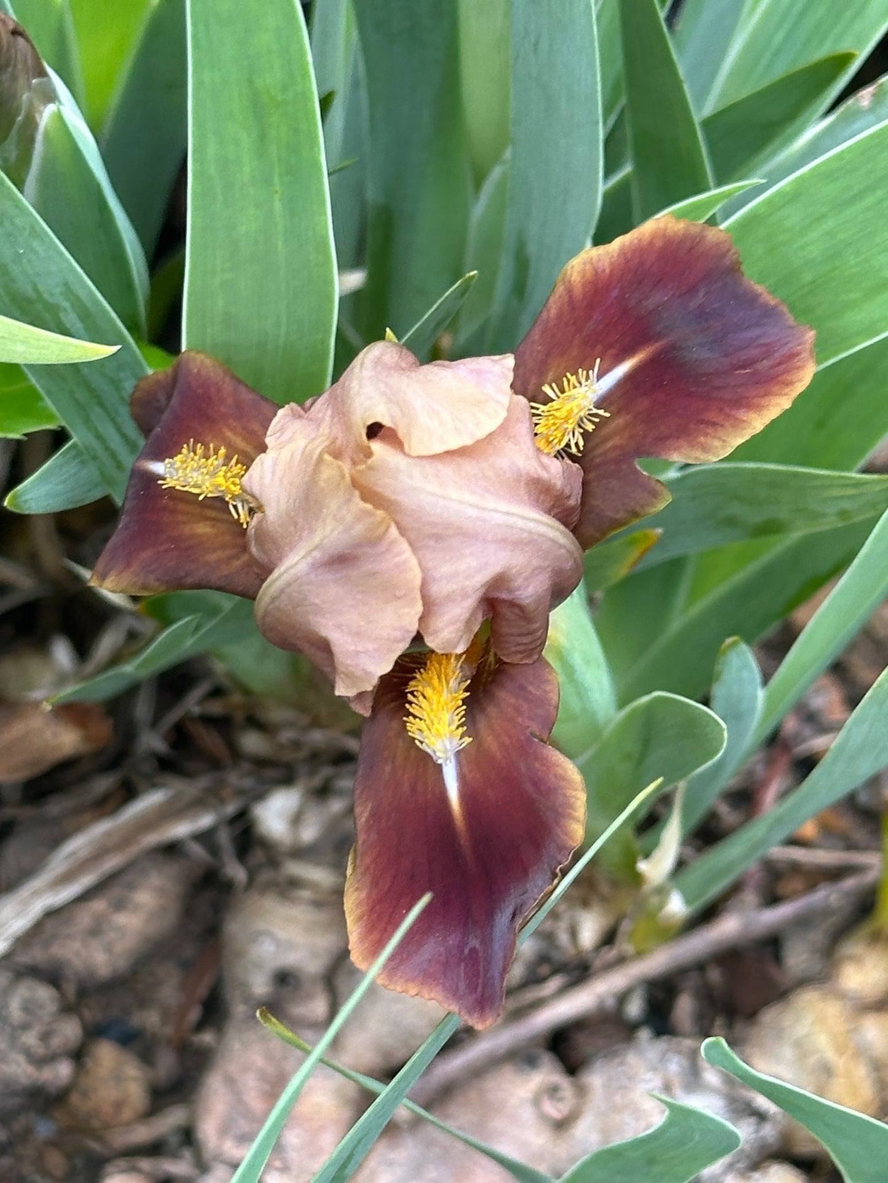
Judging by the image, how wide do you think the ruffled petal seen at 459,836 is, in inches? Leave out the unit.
0.8

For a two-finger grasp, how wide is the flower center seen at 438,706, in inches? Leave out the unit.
0.2

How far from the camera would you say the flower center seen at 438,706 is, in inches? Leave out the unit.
5.6

